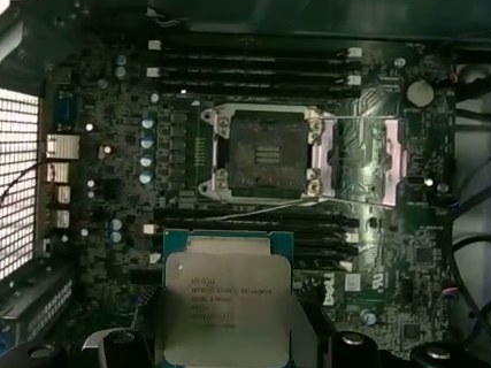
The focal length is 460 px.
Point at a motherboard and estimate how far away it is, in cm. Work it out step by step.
Pixel: (306, 137)
Edges: (43, 180), (451, 197)
Size in the image = √((451 - 43)² + (197 - 180)²) = 408 px
Actual size ≈ 30.3 cm
Distance = focal length × actual size / size in the image = 460 × 30.3 / 408 = 34.2 cm
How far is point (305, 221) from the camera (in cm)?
34.2
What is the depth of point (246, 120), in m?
0.347
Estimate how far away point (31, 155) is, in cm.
30.3
